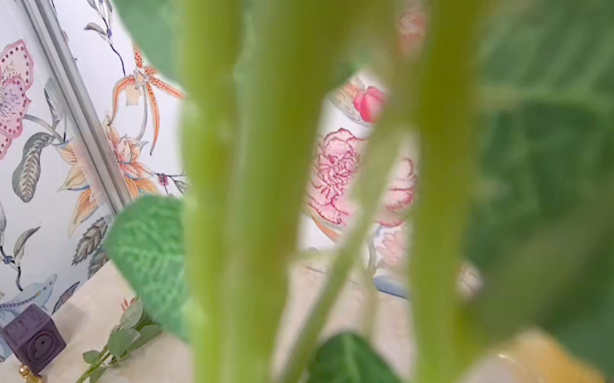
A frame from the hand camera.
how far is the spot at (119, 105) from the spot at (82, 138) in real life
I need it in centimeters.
Approx. 11.2 cm.
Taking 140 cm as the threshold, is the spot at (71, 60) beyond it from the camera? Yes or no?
No.
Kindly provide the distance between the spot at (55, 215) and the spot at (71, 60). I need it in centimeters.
Approx. 24.2 cm.
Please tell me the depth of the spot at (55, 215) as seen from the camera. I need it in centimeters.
Approx. 75.9 cm.
